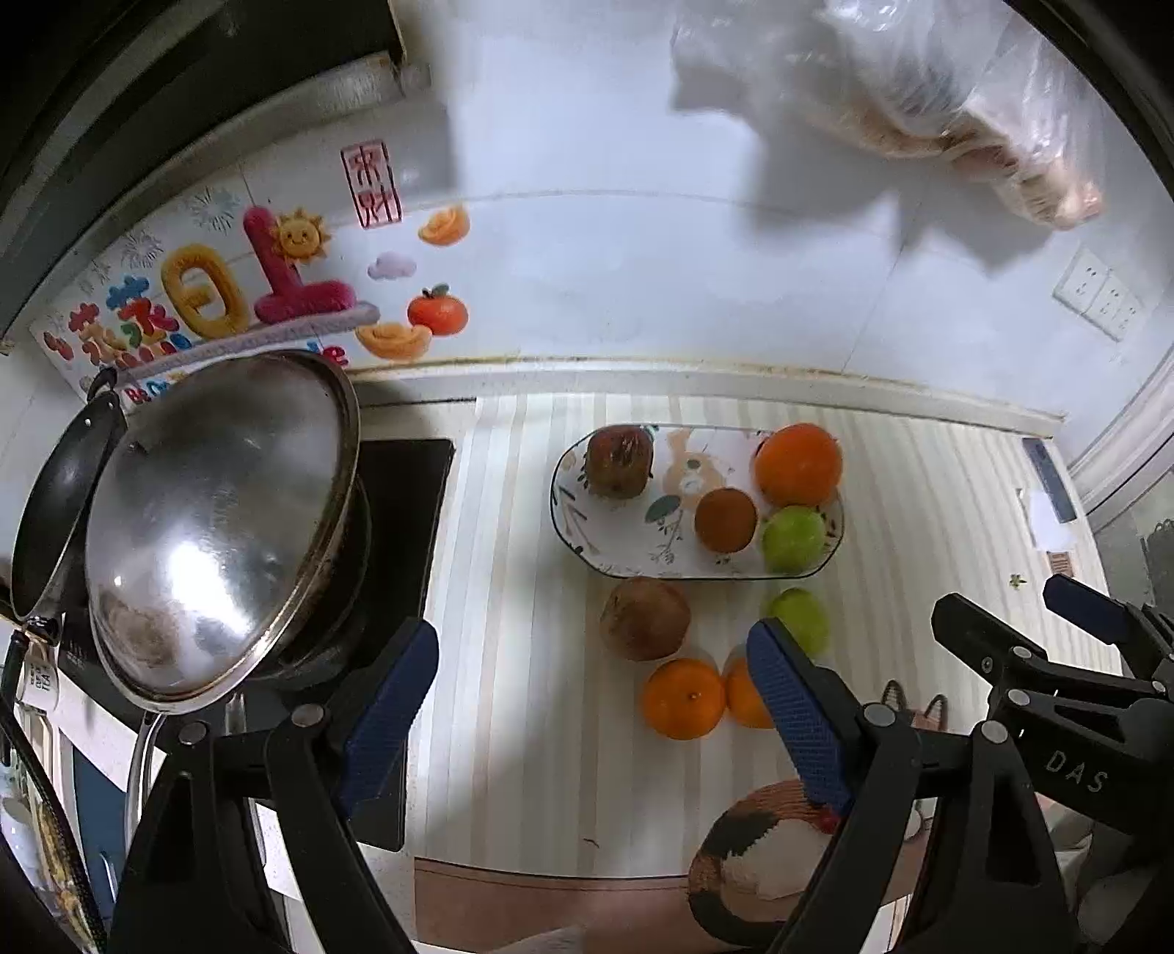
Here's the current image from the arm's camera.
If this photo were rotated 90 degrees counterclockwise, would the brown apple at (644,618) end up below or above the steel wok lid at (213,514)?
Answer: Above.
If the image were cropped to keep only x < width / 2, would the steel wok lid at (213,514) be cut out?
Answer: No.
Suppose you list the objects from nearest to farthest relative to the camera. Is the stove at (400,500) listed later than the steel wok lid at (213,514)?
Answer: Yes.
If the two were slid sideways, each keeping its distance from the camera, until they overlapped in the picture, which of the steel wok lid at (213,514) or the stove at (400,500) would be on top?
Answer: The steel wok lid.
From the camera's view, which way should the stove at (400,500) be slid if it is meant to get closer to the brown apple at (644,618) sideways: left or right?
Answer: Right.
